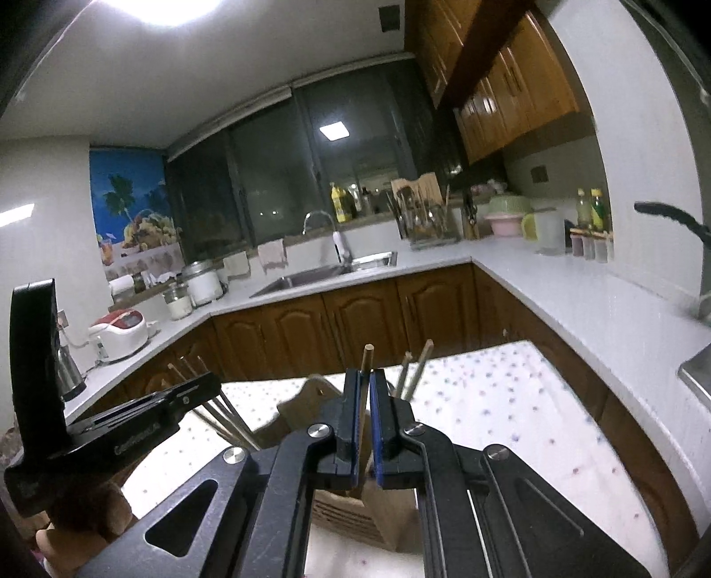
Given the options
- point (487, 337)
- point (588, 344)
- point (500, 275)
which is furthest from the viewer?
point (487, 337)

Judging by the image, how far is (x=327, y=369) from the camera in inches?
55.72

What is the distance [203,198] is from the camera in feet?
6.316

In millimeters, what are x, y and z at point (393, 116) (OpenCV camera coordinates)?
(221, -1317, 1579)

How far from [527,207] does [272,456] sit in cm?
163.6

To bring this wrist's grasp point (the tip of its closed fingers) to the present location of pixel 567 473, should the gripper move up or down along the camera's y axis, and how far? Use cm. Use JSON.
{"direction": "down", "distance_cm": 15.6}

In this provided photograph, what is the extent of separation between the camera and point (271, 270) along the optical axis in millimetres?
1848

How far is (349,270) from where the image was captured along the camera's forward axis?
1.523 m

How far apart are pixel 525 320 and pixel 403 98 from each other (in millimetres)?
1757

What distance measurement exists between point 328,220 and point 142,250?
1.451 meters

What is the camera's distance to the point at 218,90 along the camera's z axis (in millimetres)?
1281

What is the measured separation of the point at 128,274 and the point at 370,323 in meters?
1.615

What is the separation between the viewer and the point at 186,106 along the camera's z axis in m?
1.292

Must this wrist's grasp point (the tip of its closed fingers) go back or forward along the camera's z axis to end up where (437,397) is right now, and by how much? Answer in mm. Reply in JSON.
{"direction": "forward", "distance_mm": 295}

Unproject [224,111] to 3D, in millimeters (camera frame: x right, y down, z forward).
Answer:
(-1112, -1566, 1599)

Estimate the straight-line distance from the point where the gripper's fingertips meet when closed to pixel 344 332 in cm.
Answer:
120.4

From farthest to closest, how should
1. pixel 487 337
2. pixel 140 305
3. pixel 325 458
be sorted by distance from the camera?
pixel 140 305, pixel 487 337, pixel 325 458

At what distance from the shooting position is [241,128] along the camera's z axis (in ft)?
5.626

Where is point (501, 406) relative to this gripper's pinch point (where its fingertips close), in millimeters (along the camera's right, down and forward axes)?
(209, 115, 226)

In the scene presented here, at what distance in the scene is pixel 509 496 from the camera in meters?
0.044

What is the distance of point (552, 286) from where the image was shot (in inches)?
22.47

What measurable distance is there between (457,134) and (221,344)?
2056 mm

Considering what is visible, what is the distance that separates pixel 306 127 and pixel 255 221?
2.691 ft

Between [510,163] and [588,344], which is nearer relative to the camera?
[588,344]

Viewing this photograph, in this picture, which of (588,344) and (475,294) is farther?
(475,294)

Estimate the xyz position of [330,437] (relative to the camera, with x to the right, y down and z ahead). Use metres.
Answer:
(-0.009, 0.039, 0.074)

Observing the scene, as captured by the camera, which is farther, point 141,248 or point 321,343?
point 141,248
